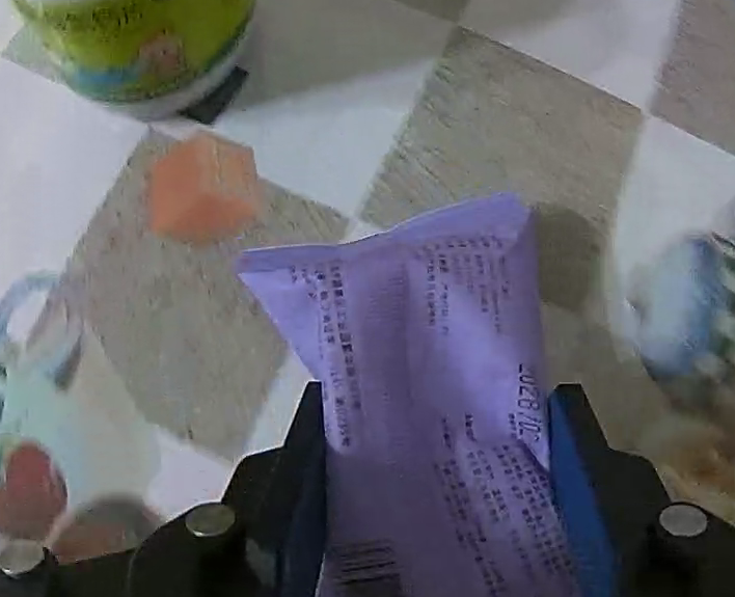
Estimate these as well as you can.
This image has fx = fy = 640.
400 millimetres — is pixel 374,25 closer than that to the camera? yep
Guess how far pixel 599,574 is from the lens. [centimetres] Close to 7.6 centimetres.
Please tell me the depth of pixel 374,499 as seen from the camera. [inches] Approximately 4.3 inches.
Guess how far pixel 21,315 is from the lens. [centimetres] Somewhere near 14.8 centimetres.
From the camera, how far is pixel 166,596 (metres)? Looks like 0.067 metres.
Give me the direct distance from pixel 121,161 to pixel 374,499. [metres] approx 0.109 metres
